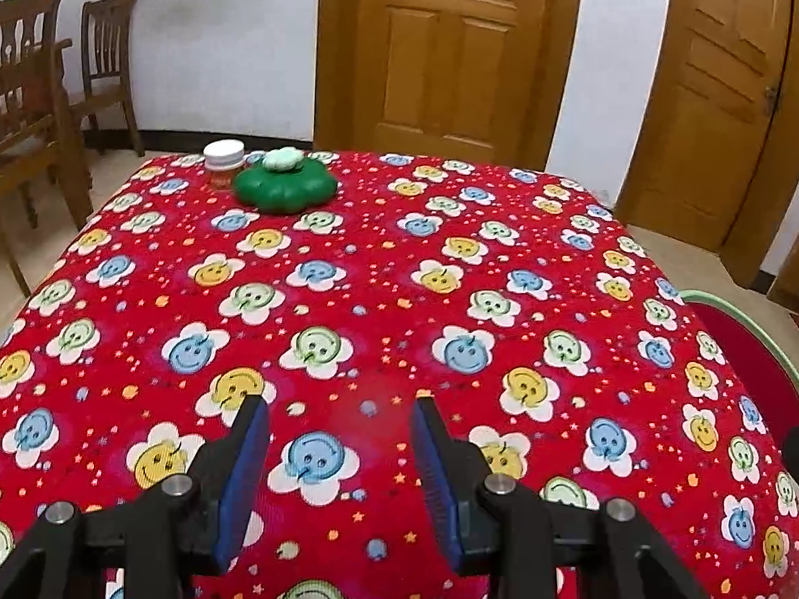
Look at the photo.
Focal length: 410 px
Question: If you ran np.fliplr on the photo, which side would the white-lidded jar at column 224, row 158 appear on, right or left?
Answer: right

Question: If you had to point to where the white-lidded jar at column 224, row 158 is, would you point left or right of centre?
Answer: left

